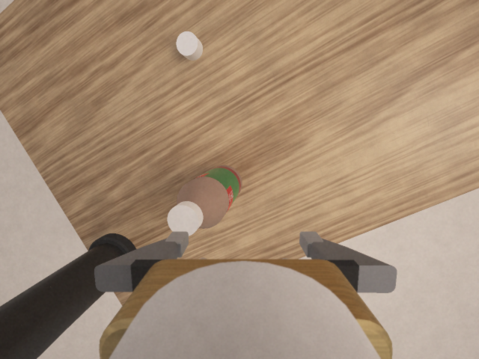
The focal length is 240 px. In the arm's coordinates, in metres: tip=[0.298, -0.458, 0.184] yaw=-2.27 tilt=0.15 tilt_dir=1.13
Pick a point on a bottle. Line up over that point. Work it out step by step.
Bottle: at (205, 200)
Where the gripper would land: (265, 175)
Gap right in the picture ≈ -0.051 m
Gap up in the picture ≈ -0.001 m
Picture right, in the arm's axes = (cos(yaw), sin(yaw)) = (cos(-2.27), sin(-2.27)) = (-0.644, -0.765)
Picture up, in the arm's axes = (-sin(yaw), cos(yaw)) = (0.765, -0.644)
Move = gap right × picture right + gap up × picture up = -0.051 × (-0.644, -0.765) + (-0.001) × (0.765, -0.644) = (0.032, 0.040) m
New position = tip + move = (0.298, -0.458) + (0.032, 0.040) = (0.330, -0.418) m
Distance to move = √(0.032² + 0.040²) = 0.051 m
Lined up already (within 0.02 m)? 0.051 ≥ 0.02, so no
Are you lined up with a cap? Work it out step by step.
Cap: at (189, 45)
Where the gripper would land: (265, 175)
Gap right in the picture ≈ -0.105 m
Gap up in the picture ≈ 0.182 m
Picture right, in the arm's axes = (cos(yaw), sin(yaw)) = (cos(-2.27), sin(-2.27)) = (-0.644, -0.765)
Picture up, in the arm's axes = (-sin(yaw), cos(yaw)) = (0.765, -0.644)
Move = gap right × picture right + gap up × picture up = -0.105 × (-0.644, -0.765) + 0.182 × (0.765, -0.644) = (0.207, -0.037) m
New position = tip + move = (0.298, -0.458) + (0.207, -0.037) = (0.505, -0.495) m
Distance to move = √(0.207² + (-0.037)²) = 0.210 m
Lined up (within 0.02 m)? 0.210 ≥ 0.02, so no
